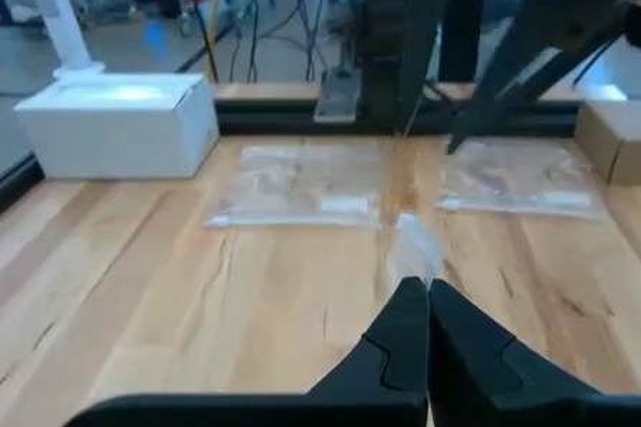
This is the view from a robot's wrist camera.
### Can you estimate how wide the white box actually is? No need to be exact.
approx. 11 cm

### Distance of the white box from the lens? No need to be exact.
approx. 45 cm

